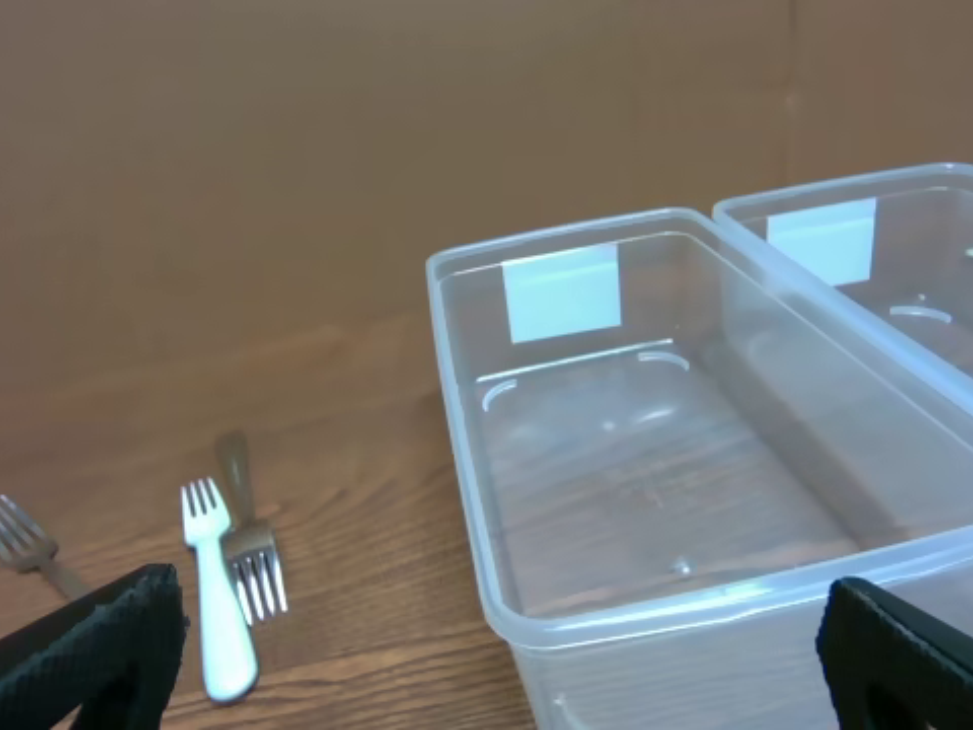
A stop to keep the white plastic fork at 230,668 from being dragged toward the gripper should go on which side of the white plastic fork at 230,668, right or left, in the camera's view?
right
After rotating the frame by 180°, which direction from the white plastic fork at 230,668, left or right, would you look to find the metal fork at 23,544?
right
